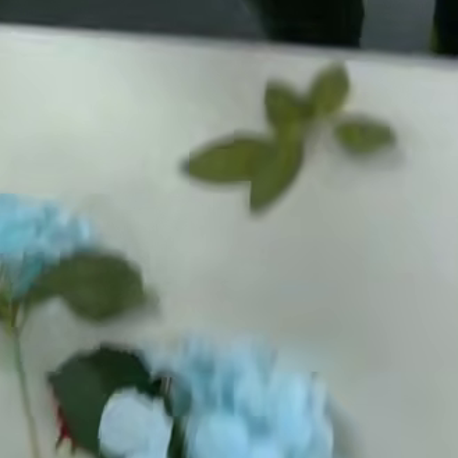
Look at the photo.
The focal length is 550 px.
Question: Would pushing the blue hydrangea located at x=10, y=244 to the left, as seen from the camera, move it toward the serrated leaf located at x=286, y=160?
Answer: No.

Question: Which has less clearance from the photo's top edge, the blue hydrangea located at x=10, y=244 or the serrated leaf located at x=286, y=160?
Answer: The serrated leaf.

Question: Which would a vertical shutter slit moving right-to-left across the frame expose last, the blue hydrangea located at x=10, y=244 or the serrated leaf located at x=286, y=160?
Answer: The blue hydrangea.

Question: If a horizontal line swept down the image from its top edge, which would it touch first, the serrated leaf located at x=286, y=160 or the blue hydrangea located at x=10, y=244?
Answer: The serrated leaf.

